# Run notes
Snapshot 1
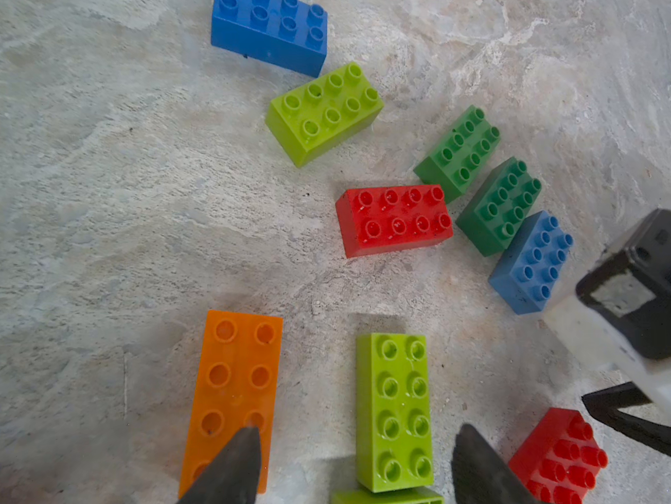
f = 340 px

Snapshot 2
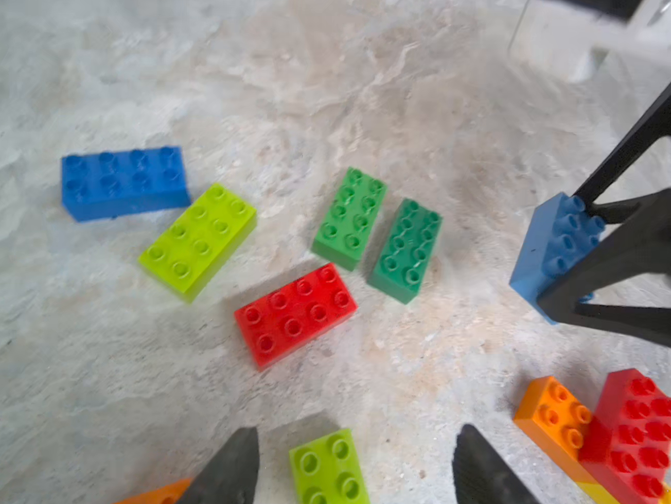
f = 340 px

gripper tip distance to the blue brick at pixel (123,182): 0.190 meters
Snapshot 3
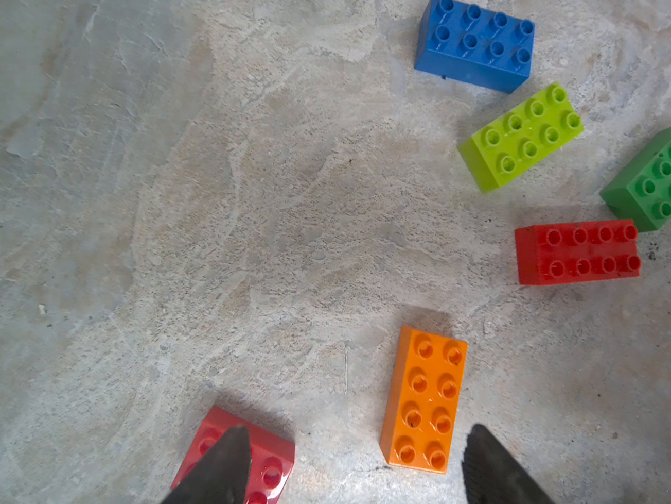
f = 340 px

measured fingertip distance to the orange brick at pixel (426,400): 0.086 meters
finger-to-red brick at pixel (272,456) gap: 0.088 meters
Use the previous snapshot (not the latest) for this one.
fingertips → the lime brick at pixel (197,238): 0.145 meters
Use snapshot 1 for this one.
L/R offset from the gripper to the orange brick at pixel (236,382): Left: 0.047 meters
